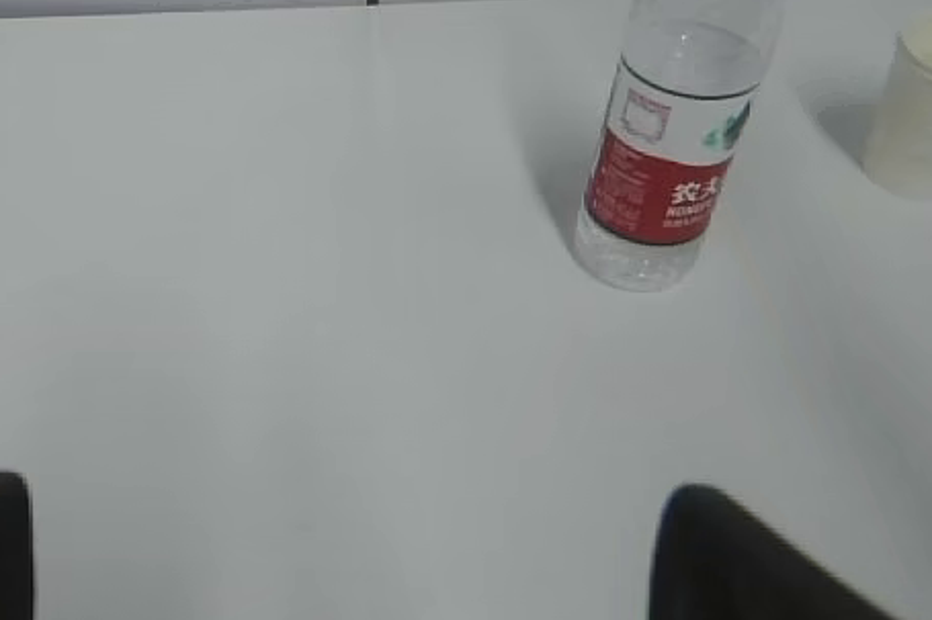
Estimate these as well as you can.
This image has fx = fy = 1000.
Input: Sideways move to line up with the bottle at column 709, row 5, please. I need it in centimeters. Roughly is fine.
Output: 15cm right
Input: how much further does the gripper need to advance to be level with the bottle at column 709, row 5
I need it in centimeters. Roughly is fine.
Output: approximately 33cm
